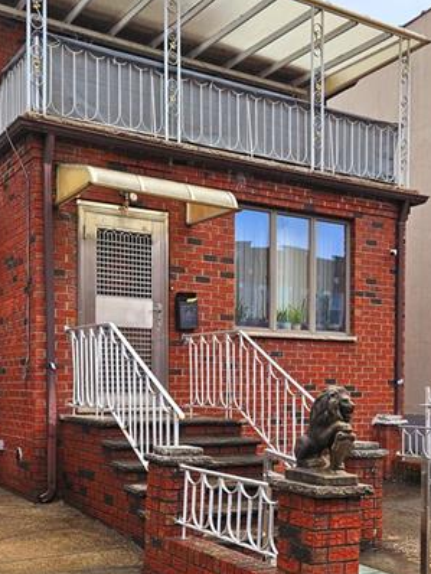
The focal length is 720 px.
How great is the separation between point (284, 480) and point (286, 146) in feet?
21.7

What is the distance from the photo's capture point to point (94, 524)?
20.4ft

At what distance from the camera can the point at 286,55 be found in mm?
11198

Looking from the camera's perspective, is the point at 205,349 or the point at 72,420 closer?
the point at 72,420

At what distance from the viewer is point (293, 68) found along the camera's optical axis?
11715 millimetres

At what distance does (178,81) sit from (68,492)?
15.3 ft

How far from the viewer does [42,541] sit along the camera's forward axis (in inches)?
222

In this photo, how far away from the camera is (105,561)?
511cm

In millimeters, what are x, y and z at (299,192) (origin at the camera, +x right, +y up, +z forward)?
(1077, 1189, 9430)

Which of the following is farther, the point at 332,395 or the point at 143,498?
the point at 143,498

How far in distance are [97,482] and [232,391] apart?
6.76ft

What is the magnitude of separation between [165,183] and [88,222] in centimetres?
99

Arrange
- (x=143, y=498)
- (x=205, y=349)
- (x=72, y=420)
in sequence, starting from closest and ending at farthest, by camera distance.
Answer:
(x=143, y=498)
(x=72, y=420)
(x=205, y=349)

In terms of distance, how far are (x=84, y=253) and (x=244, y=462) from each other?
3009mm

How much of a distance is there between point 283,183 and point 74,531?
516 centimetres

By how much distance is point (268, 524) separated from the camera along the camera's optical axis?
3.95 metres

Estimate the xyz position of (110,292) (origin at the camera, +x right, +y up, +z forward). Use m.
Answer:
(-1.14, -0.07, 7.96)

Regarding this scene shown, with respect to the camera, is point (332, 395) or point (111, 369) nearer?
point (332, 395)

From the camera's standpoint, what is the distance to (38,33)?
8188 millimetres

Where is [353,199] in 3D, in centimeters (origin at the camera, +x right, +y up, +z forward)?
(187, 116, 988)

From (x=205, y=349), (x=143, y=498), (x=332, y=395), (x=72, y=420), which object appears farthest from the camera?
(x=205, y=349)

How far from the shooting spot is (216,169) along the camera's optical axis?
8825 millimetres

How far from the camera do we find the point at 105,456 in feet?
20.4
